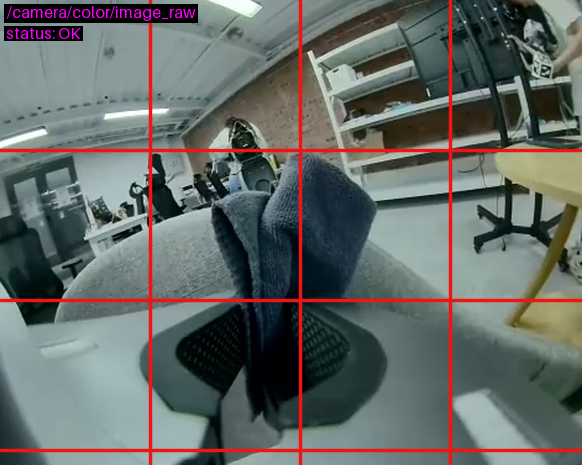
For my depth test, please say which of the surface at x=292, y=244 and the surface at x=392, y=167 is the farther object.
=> the surface at x=392, y=167
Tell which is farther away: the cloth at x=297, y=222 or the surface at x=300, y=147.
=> the surface at x=300, y=147
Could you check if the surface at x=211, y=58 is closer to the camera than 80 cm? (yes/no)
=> no
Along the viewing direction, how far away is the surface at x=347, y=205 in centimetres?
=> roughly 9.8 cm
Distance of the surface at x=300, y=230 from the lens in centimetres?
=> roughly 8.8 cm
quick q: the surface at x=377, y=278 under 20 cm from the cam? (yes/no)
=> yes
